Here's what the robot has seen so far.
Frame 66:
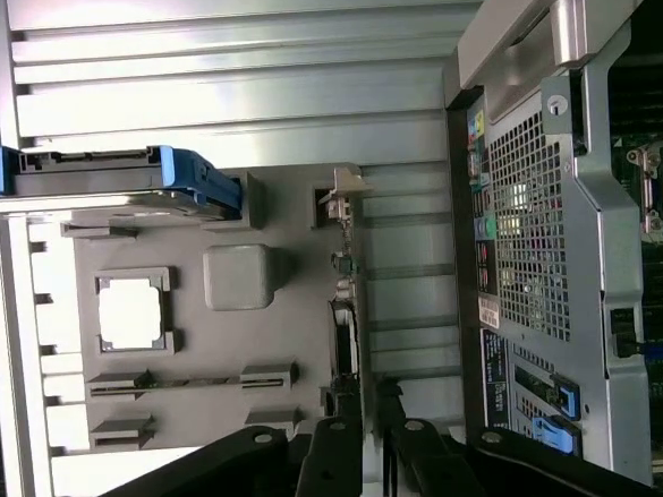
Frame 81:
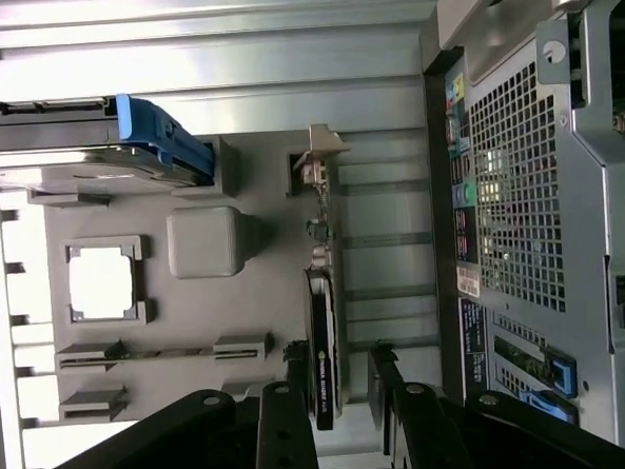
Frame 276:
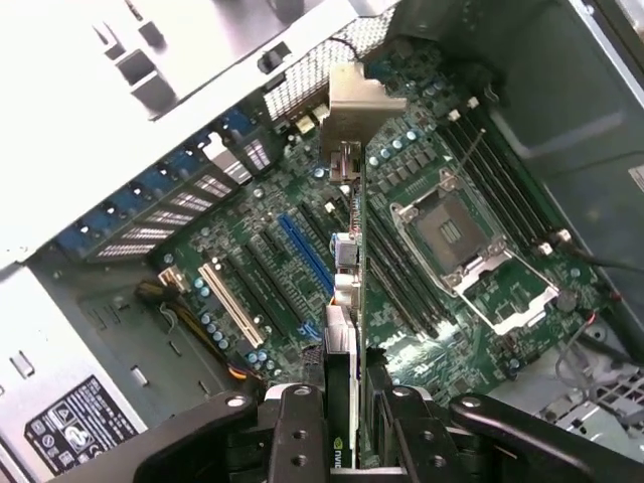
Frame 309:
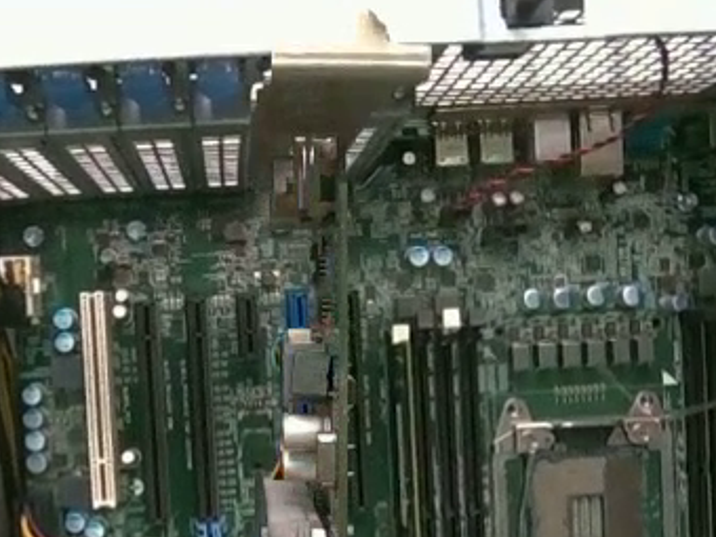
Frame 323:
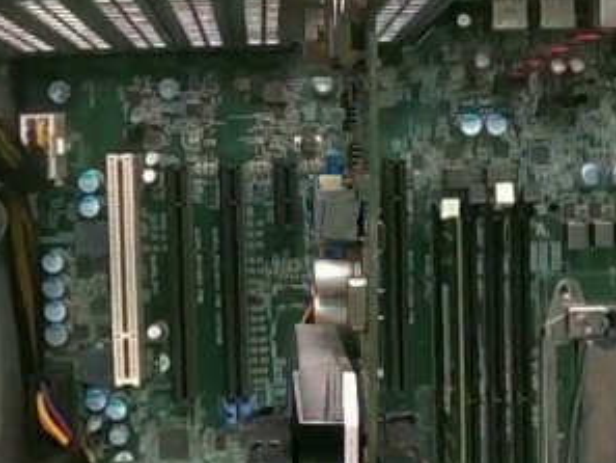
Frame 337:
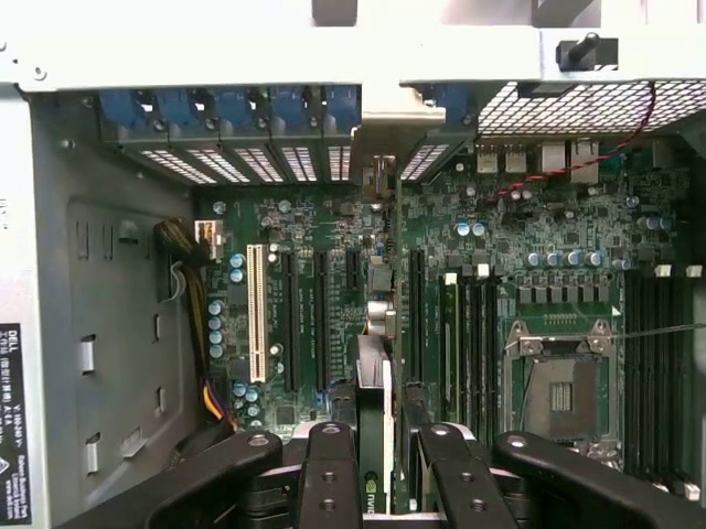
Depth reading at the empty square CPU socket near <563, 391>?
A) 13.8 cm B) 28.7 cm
B
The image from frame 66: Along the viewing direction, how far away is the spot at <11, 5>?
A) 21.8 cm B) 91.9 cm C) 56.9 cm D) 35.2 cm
D
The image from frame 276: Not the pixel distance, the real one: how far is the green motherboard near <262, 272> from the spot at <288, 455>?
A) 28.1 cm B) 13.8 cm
A
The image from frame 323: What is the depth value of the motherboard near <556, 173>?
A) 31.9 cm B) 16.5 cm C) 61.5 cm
A
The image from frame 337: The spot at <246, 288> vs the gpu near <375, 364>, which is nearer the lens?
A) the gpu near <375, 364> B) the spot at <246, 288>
A
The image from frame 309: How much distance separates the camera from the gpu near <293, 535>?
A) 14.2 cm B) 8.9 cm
A
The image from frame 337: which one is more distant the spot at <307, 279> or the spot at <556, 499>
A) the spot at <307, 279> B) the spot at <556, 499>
A
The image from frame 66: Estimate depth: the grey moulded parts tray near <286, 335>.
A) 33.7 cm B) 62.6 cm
A
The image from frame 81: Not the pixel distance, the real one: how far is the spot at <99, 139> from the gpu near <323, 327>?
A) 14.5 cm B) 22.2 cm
A
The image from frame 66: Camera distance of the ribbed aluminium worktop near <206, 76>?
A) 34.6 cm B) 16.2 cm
A
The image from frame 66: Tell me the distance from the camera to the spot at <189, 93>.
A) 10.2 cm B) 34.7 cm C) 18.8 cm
B
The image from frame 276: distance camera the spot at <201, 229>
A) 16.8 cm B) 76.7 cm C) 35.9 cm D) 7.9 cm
C
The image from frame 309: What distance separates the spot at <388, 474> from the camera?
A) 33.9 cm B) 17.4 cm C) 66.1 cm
A
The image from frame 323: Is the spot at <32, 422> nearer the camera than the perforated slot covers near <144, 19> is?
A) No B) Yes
A
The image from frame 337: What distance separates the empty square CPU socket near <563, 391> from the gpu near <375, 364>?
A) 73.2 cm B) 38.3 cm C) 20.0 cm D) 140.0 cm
C
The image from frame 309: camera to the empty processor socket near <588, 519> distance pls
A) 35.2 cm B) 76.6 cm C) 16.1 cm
A
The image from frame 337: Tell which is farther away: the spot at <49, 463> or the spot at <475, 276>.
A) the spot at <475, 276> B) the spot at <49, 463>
A
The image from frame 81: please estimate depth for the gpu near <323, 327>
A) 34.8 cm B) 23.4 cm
B
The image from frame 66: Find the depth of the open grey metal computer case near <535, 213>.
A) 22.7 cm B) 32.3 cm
A
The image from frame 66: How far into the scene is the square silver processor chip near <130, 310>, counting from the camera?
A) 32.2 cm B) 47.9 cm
A
